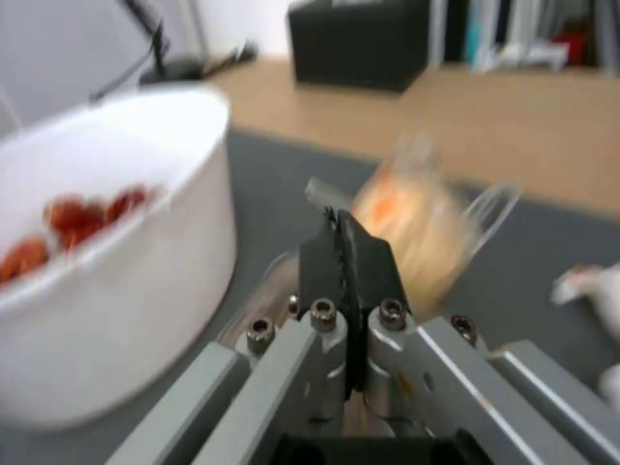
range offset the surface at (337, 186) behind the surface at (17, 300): 195mm.
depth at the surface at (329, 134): 430mm.
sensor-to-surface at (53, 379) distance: 168mm.
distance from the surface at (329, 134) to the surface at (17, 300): 355mm.
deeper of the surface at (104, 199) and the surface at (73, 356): The surface at (104, 199).
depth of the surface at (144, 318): 184mm.
